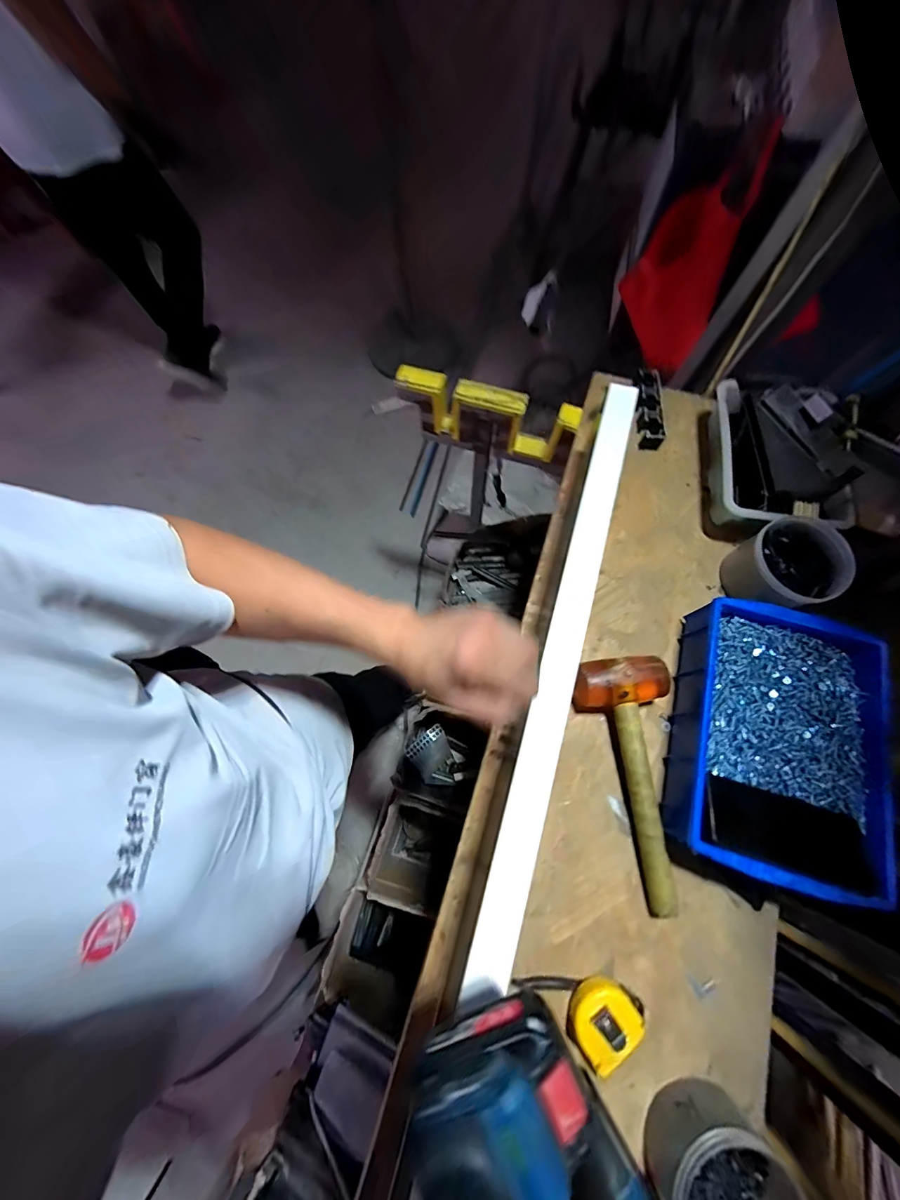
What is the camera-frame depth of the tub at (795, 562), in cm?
55.1
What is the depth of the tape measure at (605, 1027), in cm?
42.9
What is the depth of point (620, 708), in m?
0.463
